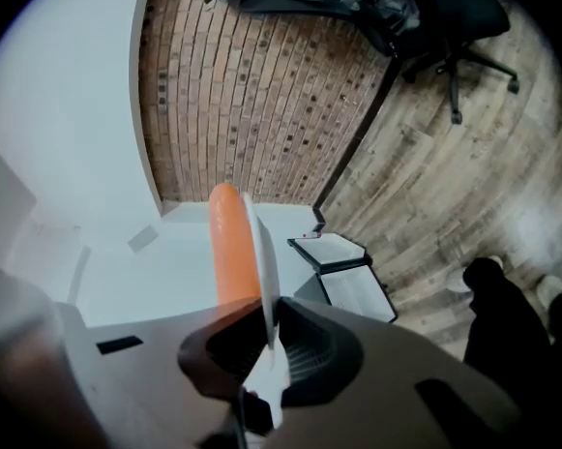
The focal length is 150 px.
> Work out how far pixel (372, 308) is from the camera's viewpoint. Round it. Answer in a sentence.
It's roughly 71 centimeters from the lens.
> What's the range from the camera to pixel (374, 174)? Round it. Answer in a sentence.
That's 88 centimeters.
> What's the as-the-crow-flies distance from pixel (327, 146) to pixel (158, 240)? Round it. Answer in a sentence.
I get 145 centimeters.
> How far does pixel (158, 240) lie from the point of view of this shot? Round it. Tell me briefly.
91 centimeters, roughly.
